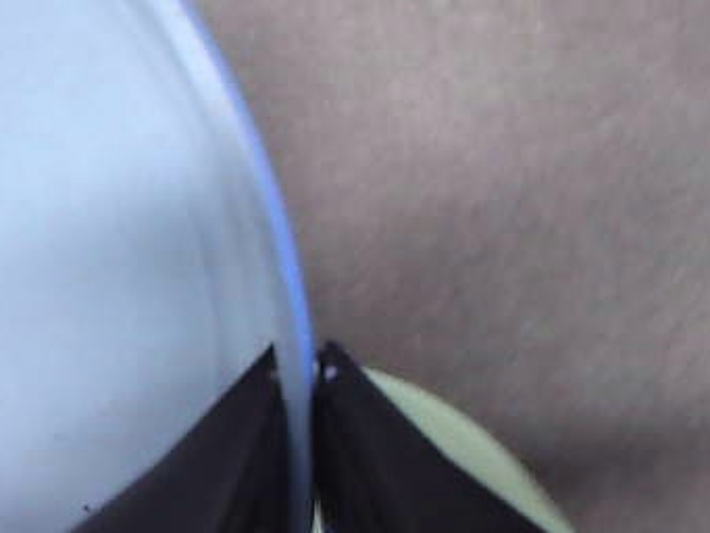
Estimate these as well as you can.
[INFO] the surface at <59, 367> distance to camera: 16 centimeters.
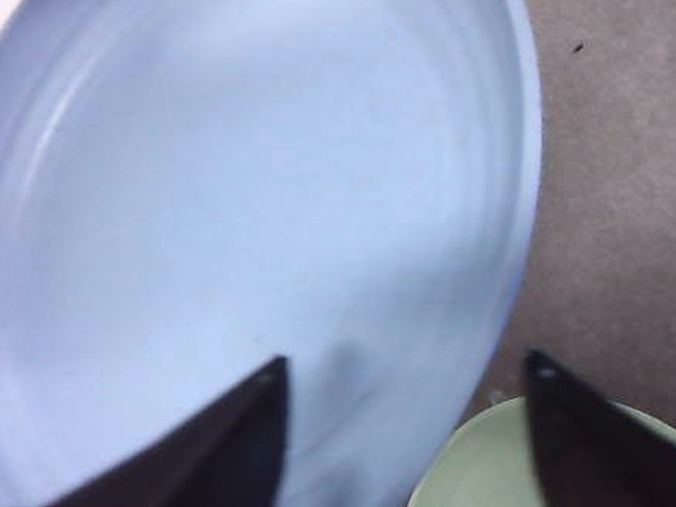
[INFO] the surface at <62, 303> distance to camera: 21 centimeters.
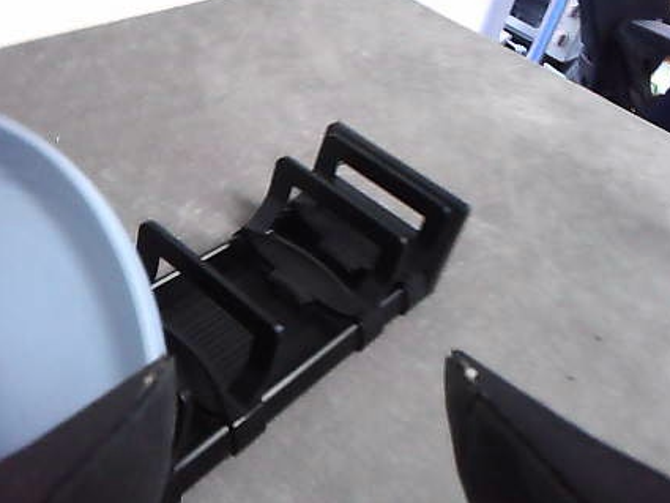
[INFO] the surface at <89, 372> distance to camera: 27 centimeters.
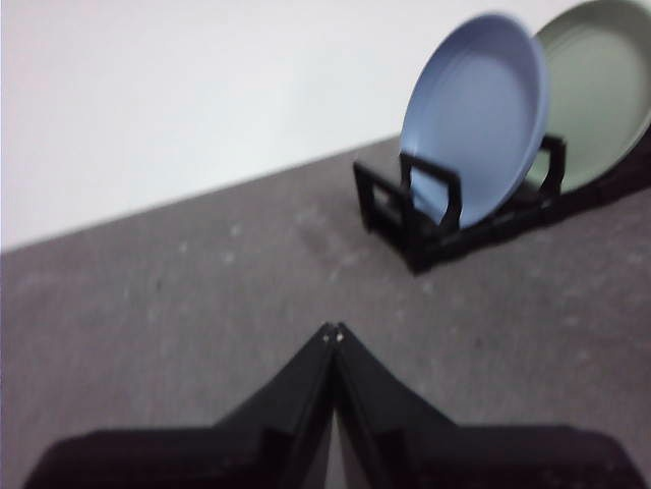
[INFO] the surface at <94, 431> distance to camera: 31 centimeters.
